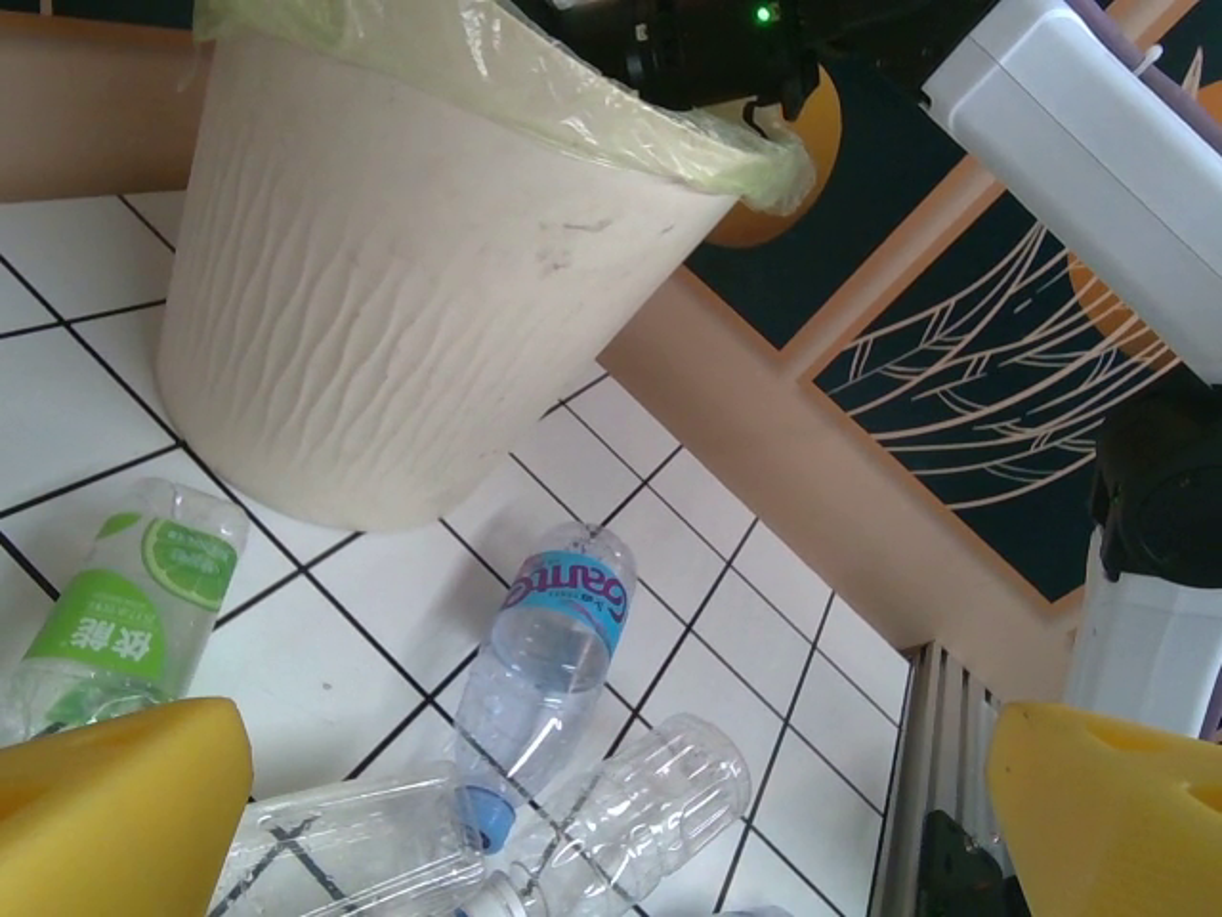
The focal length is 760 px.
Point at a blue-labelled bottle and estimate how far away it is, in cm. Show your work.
Location: (554, 631)
Edges: (476, 661), (590, 710)
Size in pixels = sqrt((590 - 476)**2 + (710 - 661)**2) = 124 px
True size ~ 6.8 cm
Distance = focal length * true size / size in pixels = 760 * 6.8 / 124 = 41.7 cm
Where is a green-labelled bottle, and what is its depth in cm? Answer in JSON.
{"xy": [134, 612], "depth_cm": 29.6}
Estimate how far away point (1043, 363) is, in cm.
63.3
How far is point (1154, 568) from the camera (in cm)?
32.8
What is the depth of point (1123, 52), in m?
0.29
